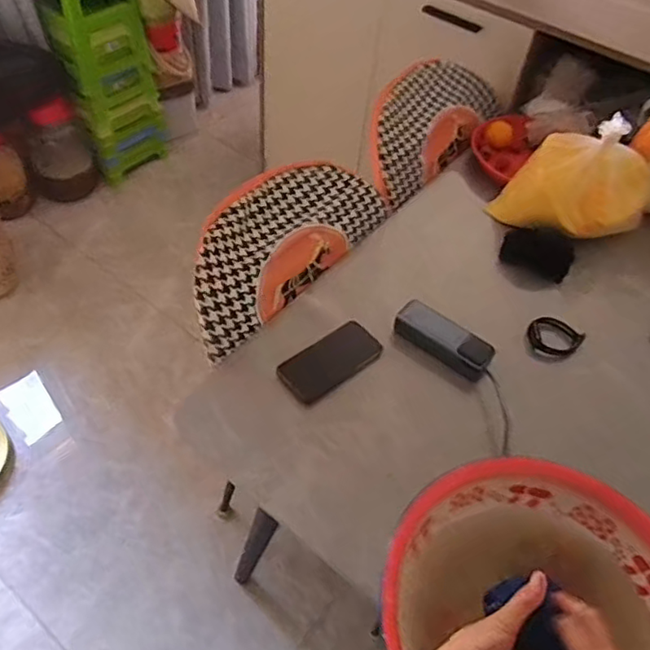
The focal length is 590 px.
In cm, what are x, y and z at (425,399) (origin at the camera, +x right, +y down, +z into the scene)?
(15.5, 11.5, 91.0)

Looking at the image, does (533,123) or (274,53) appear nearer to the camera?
(533,123)

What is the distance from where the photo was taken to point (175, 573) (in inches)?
57.49

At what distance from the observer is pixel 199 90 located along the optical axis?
2.689 metres

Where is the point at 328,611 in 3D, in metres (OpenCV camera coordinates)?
(0.008, 0.703, 1.446)

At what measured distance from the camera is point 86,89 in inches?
83.48

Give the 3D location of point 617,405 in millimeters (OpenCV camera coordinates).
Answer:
(468, 128, 951)

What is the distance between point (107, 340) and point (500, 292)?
1331 mm

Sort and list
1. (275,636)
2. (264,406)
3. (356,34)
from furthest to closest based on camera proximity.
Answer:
(356,34) > (275,636) > (264,406)

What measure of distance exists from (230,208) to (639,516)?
718 mm

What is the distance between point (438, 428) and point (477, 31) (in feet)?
3.429

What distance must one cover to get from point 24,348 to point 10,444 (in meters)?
0.347

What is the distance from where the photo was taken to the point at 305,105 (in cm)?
181.6

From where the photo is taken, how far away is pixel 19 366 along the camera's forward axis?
1.818m

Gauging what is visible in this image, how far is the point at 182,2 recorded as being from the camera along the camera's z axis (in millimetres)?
2271

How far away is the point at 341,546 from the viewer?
77.3 centimetres

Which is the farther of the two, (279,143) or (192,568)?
(279,143)

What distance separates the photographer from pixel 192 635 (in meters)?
1.365

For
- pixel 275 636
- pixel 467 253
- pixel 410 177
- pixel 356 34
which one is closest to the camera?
pixel 467 253

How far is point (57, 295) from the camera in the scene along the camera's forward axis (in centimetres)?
201.7

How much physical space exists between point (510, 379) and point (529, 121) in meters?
0.710

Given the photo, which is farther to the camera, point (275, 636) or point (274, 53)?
point (274, 53)

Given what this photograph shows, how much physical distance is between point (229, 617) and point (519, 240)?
1.077m
